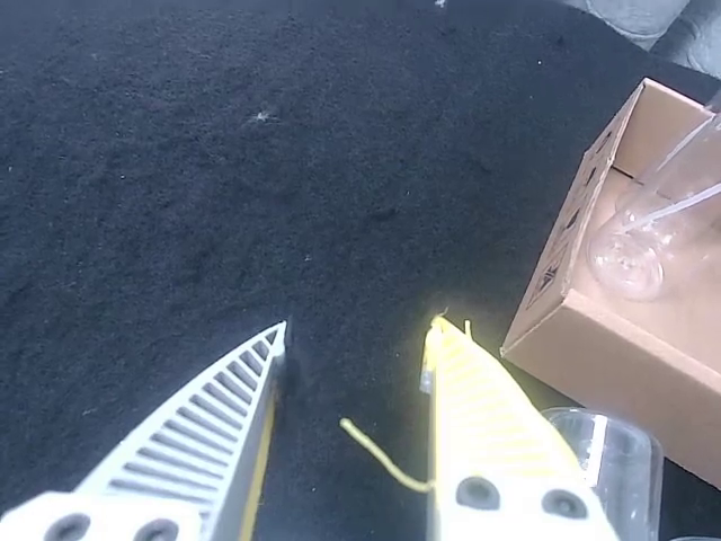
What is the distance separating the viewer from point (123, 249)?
213 mm

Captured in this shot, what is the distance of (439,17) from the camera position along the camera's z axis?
34.8cm

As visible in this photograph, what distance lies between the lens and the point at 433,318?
0.218 metres

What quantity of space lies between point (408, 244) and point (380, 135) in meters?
0.072

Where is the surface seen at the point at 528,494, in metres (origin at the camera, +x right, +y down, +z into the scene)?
(0.027, 0.034, 0.076)

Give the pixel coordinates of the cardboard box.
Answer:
[569,241]

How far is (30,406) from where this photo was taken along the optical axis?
174 millimetres

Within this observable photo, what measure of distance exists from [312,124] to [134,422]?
0.169 m

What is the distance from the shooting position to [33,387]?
0.583ft

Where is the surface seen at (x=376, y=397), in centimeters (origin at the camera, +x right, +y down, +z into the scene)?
(1.1, 5.0, 19.5)

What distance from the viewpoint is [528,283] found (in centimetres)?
23.6

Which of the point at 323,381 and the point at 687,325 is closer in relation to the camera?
the point at 323,381

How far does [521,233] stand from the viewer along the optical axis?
0.828 feet

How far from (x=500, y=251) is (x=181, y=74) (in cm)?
19.2

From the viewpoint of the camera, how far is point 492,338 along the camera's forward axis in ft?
0.712

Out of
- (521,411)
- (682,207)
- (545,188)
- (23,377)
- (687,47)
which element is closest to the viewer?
(521,411)

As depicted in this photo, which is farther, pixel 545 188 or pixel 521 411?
pixel 545 188

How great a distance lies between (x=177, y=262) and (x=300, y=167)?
7.8 cm
